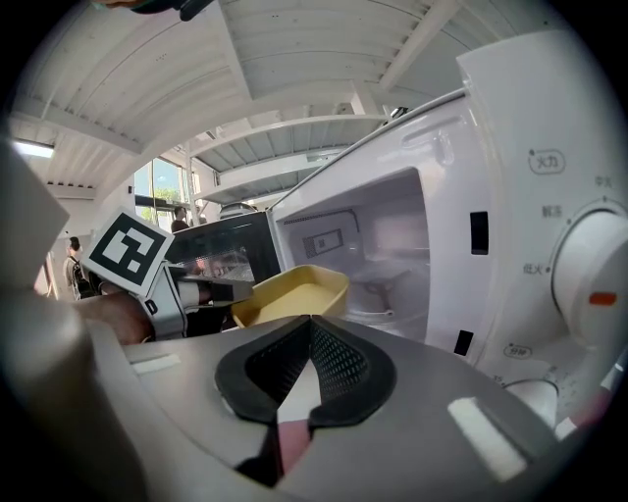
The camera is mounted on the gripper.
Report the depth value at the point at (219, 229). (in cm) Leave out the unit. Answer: 27.6
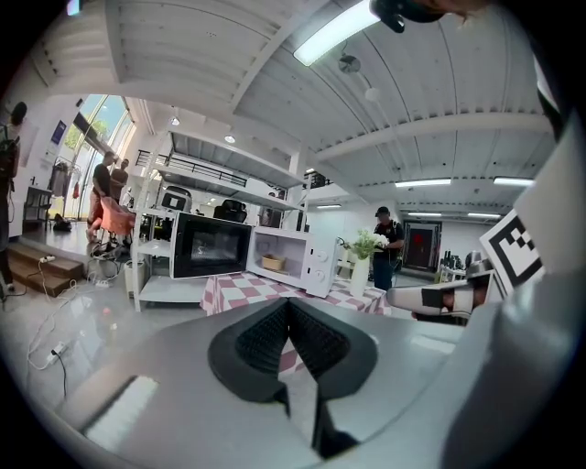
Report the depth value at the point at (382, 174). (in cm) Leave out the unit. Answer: 303.5
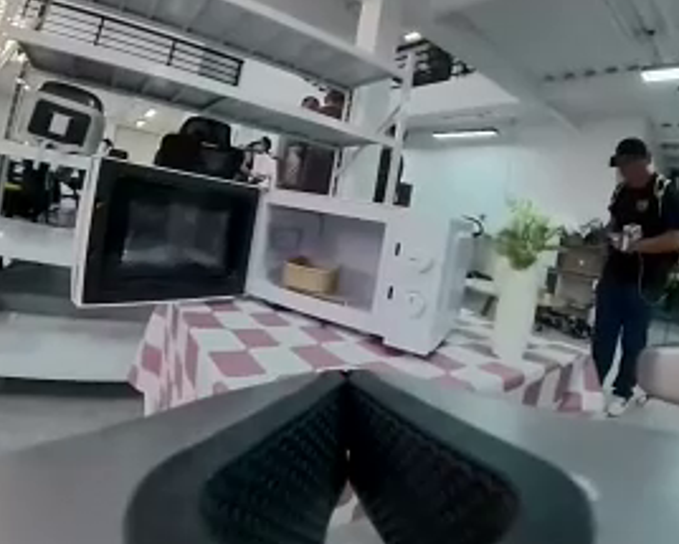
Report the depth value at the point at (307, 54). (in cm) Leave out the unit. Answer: 190.8
